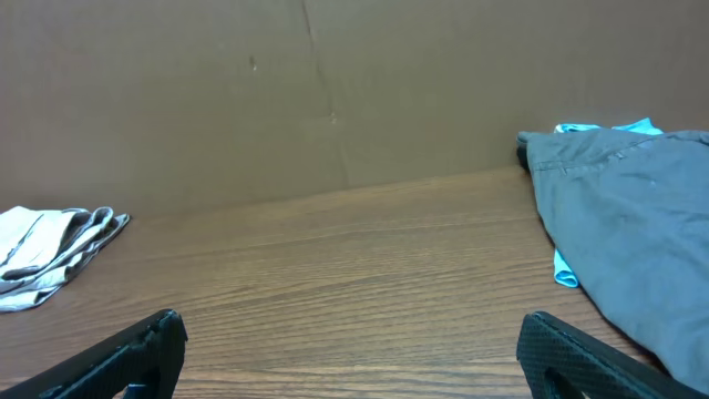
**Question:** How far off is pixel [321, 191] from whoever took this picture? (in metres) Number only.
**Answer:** 0.654

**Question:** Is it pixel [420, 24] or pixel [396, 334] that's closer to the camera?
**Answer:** pixel [396, 334]

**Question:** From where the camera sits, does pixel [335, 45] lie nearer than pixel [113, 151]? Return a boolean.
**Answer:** true

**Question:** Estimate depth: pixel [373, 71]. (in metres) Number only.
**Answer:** 0.548

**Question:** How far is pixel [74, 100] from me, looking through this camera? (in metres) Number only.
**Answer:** 0.611

